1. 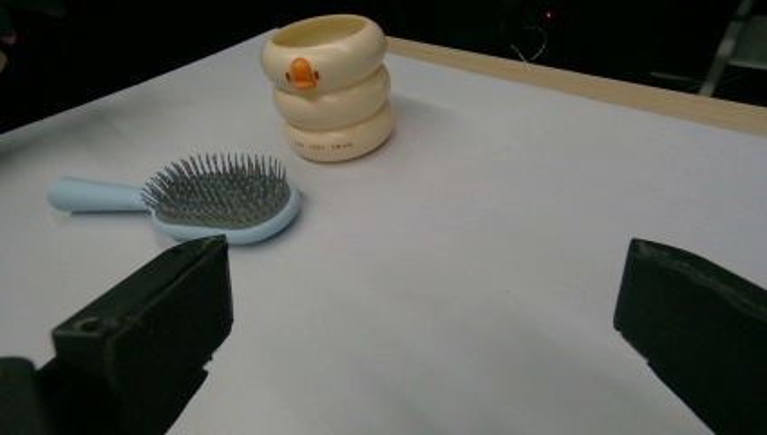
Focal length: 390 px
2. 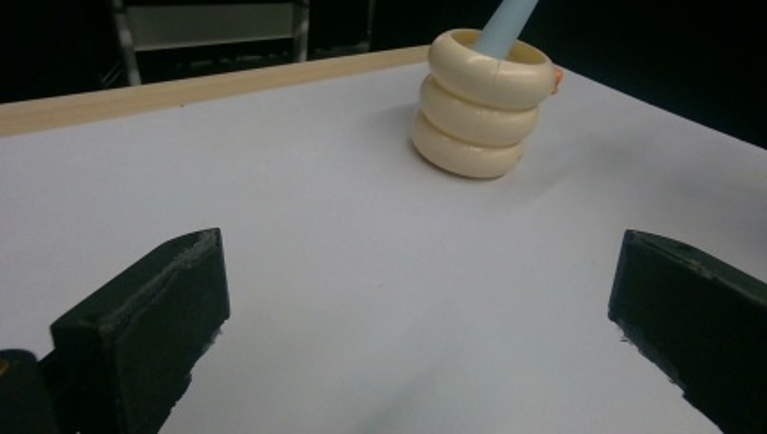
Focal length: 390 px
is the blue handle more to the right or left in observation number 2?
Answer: right
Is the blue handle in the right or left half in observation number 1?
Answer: left
